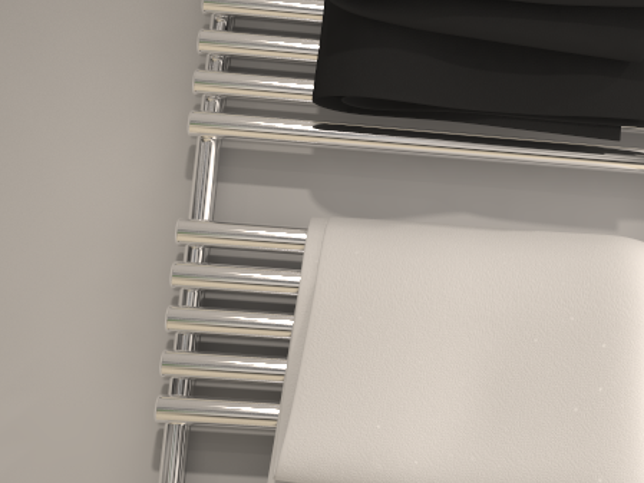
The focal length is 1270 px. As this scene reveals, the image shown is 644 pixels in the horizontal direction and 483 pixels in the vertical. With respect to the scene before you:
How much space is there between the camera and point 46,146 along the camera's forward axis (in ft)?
3.58

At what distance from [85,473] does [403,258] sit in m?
0.31

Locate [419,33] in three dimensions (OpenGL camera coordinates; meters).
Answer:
(0.08, 0.17, -1.01)

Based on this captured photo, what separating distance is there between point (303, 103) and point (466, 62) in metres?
0.14

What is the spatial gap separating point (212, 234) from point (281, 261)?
0.07 m

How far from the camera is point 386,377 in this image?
973mm

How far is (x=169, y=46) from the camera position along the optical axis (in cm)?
110

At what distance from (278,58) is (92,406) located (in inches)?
12.5

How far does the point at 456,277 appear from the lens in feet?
3.26

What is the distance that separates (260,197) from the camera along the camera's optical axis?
109 centimetres

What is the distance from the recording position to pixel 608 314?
0.98 meters

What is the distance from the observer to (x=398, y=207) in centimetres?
108

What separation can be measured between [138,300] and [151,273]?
0.08 feet

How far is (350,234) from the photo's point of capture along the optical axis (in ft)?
3.34

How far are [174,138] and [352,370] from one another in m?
0.26

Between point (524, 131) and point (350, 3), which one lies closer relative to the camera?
point (350, 3)

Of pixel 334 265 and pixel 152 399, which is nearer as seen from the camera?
pixel 334 265

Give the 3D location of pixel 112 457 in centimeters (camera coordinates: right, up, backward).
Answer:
(-16, -17, -107)

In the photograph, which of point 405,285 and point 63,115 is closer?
point 405,285

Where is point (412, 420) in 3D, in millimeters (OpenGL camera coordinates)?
(68, -133, -966)

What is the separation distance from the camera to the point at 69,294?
1.08 meters
